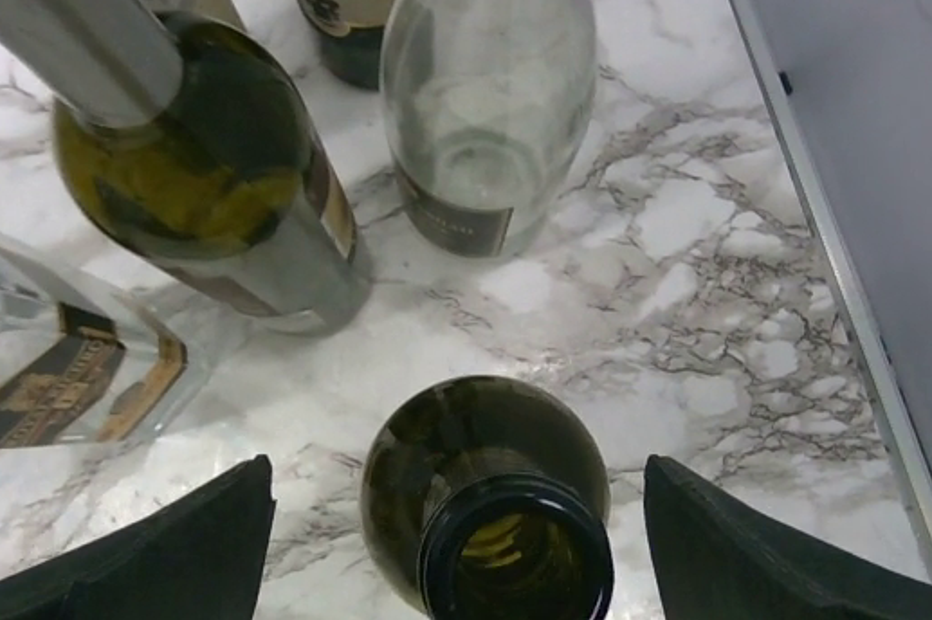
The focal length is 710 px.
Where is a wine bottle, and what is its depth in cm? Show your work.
Position in the image: (186, 148)
Opposite edges: (63, 178), (251, 41)
Apparent span = sqrt((251 - 63)^2 + (178 - 41)^2) = 233 px
Real span ≈ 6.4 cm
Depth = focal length * real span / apparent span = 710 * 6.4 / 233 = 19.5 cm
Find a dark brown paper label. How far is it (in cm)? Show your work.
Position in the image: (467, 233)
Opposite edges: (402, 199), (504, 240)
Apparent span = sqrt((504 - 402)^2 + (240 - 199)^2) = 110 px
Real span ≈ 5.3 cm
Depth = focal length * real span / apparent span = 710 * 5.3 / 110 = 34.2 cm
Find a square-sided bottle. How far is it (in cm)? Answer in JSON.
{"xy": [27, 352], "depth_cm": 22.0}
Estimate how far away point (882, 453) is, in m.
0.40
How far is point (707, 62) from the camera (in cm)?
40.9
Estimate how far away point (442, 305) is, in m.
0.39
